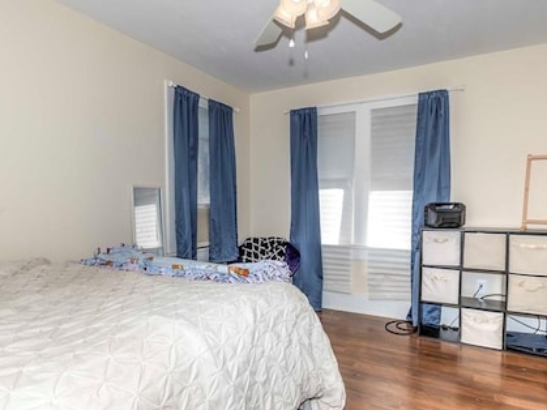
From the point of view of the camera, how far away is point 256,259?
3.81 m

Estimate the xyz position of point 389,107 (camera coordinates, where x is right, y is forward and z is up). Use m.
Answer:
(1.19, 3.71, 1.00)

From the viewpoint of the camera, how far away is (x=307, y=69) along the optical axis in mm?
3596

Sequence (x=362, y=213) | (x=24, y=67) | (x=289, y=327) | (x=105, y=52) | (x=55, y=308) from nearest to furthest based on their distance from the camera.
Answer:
(x=55, y=308) < (x=289, y=327) < (x=24, y=67) < (x=105, y=52) < (x=362, y=213)

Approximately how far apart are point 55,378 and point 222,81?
11.6 ft

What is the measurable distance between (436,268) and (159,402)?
112 inches

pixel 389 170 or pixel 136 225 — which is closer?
pixel 136 225

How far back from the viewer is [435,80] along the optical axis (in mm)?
3528

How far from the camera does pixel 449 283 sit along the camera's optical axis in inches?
125

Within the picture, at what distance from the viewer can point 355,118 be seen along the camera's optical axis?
388cm

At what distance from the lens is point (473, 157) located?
11.2ft

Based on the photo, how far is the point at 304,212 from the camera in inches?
157

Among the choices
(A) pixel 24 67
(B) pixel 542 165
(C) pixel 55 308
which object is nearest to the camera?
(C) pixel 55 308

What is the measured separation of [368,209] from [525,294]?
1.50 meters

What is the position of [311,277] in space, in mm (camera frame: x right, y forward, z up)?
(411, 3958, -807)

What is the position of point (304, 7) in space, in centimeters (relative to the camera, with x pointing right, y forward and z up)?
(13, 156, 86)

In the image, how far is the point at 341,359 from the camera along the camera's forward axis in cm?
276

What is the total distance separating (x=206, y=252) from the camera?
3675 millimetres

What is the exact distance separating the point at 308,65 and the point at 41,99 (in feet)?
7.66

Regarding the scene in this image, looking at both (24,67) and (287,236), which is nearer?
(24,67)

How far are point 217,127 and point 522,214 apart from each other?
2.96 metres

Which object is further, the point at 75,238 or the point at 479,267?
the point at 479,267

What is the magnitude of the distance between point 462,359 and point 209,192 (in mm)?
2658
